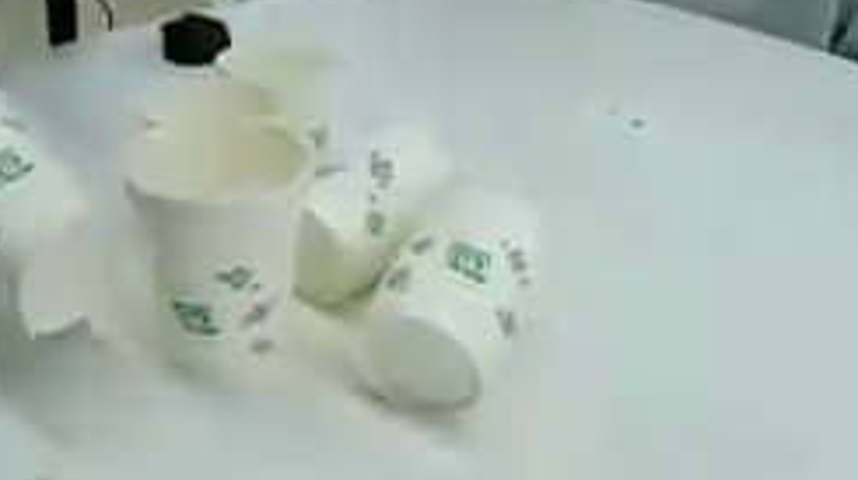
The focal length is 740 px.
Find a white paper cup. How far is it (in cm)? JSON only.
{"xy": [211, 254], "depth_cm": 25.5}
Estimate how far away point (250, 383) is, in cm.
28.2
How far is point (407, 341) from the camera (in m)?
0.269
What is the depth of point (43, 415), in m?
0.244
